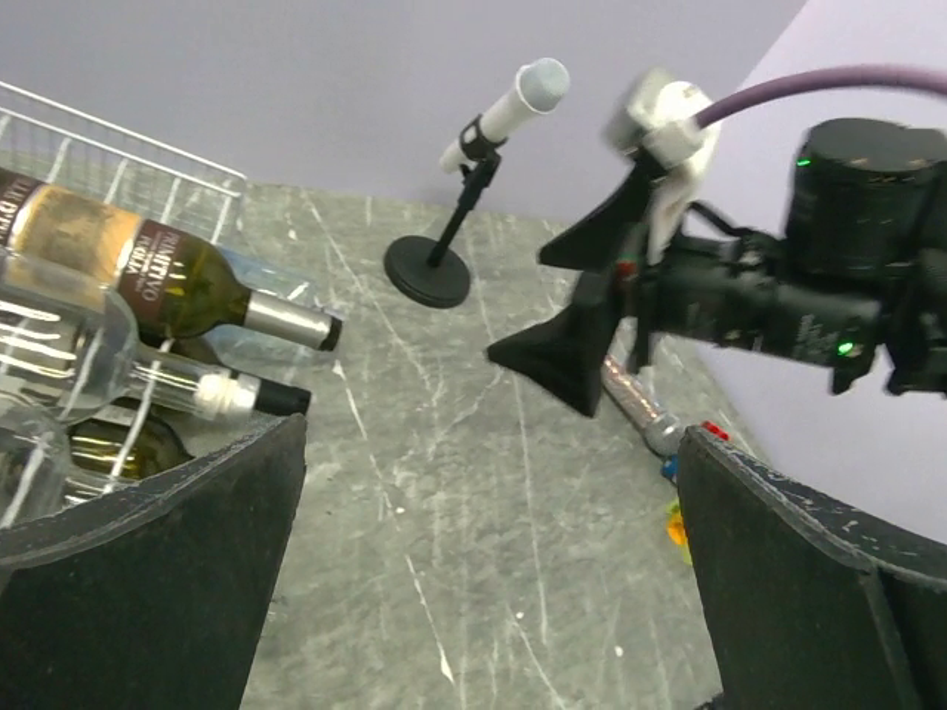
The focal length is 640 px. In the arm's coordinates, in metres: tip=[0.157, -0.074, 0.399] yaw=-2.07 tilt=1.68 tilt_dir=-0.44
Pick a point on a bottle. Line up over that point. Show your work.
Bottle: at (6, 324)
Going straight down, the gripper lands: below the image
Offset right in the image ≈ -0.188 m
Offset up in the image ≈ 0.173 m
Image right, in the arm's axes = (cos(yaw), sin(yaw)) = (cos(-2.07), sin(-2.07)) = (-0.479, -0.878)
Image up, in the arm's axes = (-sin(yaw), cos(yaw)) = (0.878, -0.479)
Move = offset right · image right + offset up · image up = -0.188 · (-0.479, -0.878) + 0.173 · (0.878, -0.479) = (0.242, 0.082) m
Target = tip + move = (0.157, -0.074) + (0.242, 0.082) = (0.399, 0.008) m
Length of the move = √(0.242² + 0.082²) = 0.256 m
Lined up already (within 0.02 m)? 0.256 ≥ 0.02, so no
